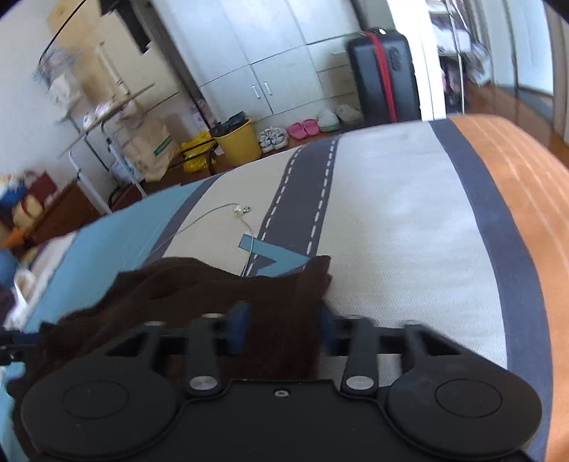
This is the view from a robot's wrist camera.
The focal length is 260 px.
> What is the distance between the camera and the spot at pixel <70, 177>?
It's 1389 mm away.
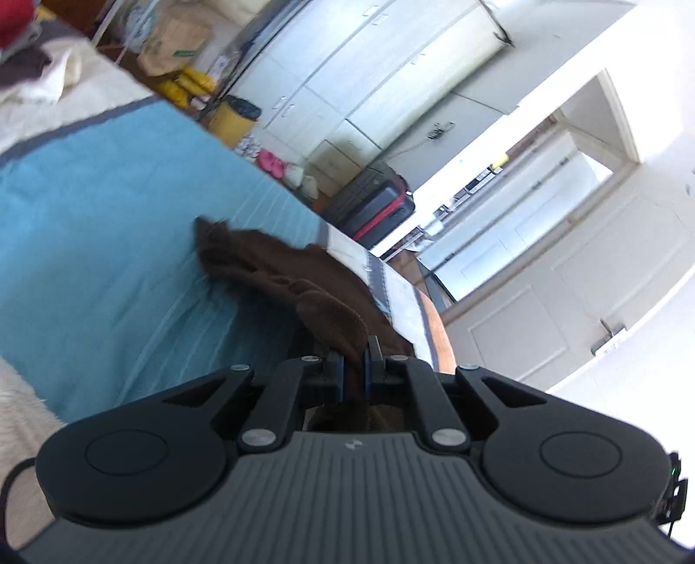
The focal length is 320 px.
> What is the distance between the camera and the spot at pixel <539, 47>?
It's 1377 mm away.
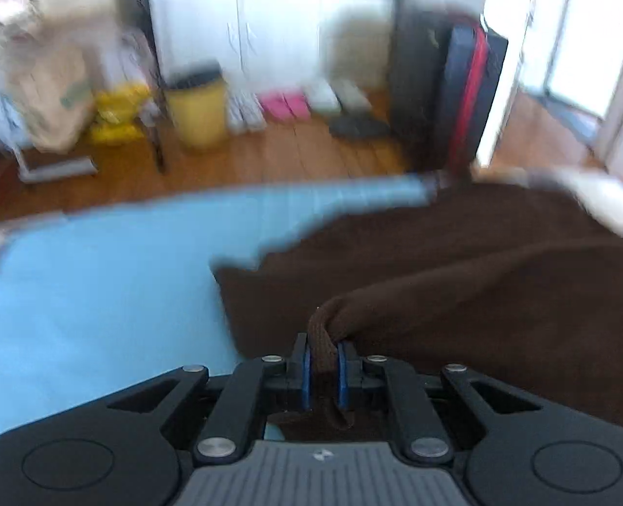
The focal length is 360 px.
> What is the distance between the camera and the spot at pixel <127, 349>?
It's 242 mm away.
